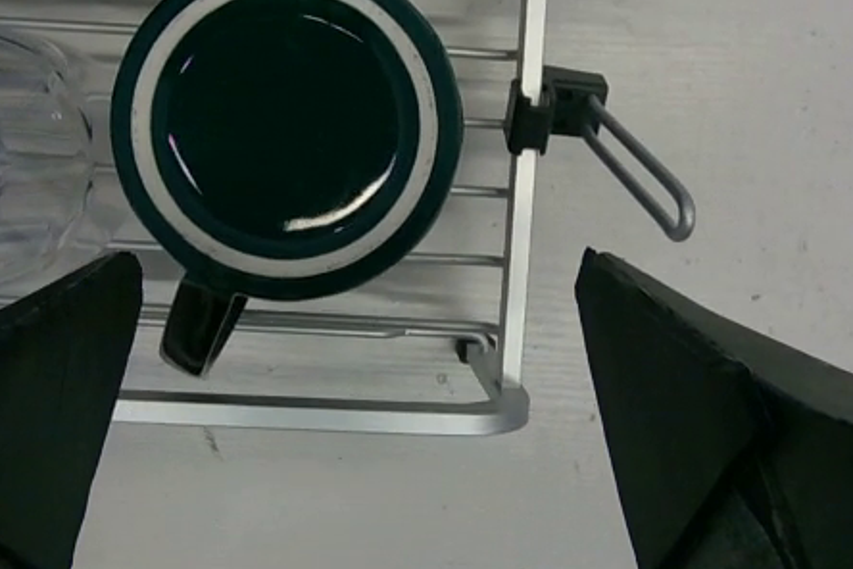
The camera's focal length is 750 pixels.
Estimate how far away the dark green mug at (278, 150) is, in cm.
17.0
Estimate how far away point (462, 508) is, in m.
0.312
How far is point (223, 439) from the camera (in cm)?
30.7
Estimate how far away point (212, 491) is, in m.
0.308
